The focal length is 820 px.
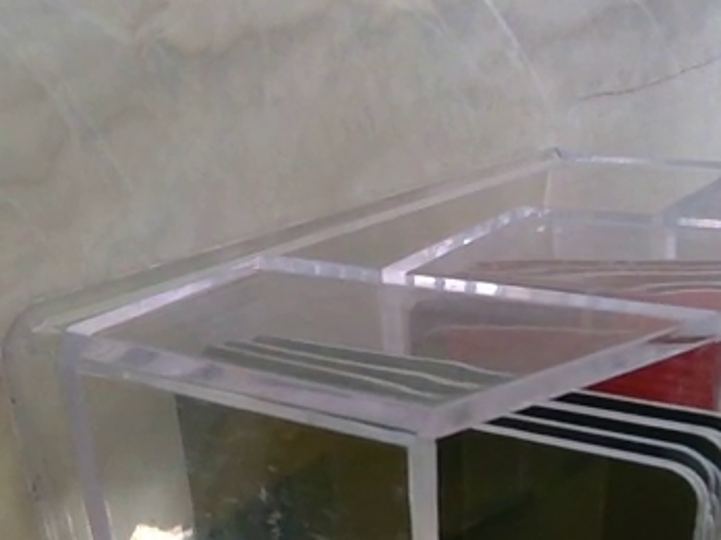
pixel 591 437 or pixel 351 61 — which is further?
pixel 351 61

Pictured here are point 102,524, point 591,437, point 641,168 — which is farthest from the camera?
point 641,168

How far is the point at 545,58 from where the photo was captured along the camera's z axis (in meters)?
0.14

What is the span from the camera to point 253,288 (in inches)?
4.02

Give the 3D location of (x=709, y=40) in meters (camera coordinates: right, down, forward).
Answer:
(0.064, -0.042, 0.166)

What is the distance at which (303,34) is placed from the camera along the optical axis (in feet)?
0.34

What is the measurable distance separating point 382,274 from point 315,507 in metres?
0.04

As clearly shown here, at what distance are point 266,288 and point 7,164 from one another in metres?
0.04

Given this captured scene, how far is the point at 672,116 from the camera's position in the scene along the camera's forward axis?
0.536 feet

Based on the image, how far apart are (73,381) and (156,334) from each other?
0.43 inches

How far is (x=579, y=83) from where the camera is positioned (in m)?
0.14

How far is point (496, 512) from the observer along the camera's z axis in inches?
3.24

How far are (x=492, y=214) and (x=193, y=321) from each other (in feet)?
0.18

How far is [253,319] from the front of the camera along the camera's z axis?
9.6 centimetres

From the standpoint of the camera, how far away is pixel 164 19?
0.295ft

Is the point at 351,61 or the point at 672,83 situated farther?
the point at 672,83

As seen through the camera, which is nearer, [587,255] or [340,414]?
[340,414]

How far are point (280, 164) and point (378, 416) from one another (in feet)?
0.14

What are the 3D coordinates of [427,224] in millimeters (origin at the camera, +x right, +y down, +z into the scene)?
(9, -6, 121)

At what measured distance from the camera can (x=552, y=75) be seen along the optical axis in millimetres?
137

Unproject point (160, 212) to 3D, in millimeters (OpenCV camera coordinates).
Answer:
(-23, -7, 94)

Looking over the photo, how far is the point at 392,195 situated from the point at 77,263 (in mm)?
48

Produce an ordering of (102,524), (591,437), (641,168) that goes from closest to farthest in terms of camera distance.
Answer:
(591,437) < (102,524) < (641,168)
